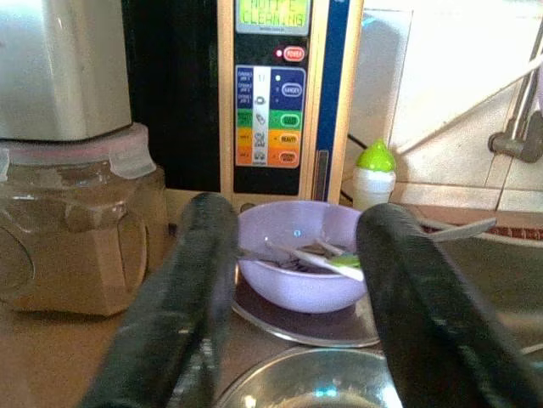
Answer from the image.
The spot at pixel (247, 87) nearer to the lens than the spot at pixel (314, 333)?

No

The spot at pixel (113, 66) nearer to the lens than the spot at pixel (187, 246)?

No

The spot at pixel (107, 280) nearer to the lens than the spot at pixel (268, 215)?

Yes

